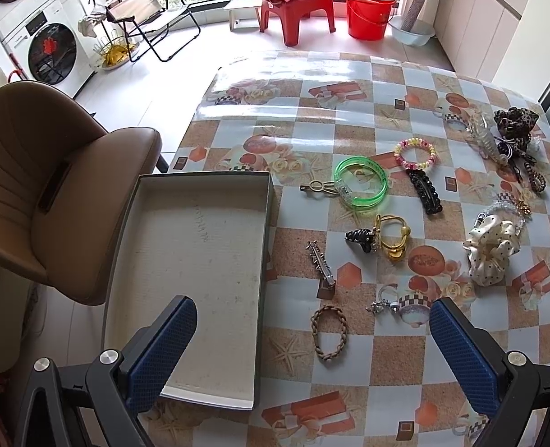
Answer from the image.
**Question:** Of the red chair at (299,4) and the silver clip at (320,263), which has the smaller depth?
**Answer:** It looks like the silver clip is nearer.

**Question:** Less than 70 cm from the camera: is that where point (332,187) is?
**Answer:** yep

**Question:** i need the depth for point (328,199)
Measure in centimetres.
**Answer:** That's 37.3 cm.

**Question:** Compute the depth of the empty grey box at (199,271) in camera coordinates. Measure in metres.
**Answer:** About 0.347 m from the camera.

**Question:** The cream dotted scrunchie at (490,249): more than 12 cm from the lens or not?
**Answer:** yep

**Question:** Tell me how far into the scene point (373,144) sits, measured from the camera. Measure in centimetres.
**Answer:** Somewhere near 40.3 cm.

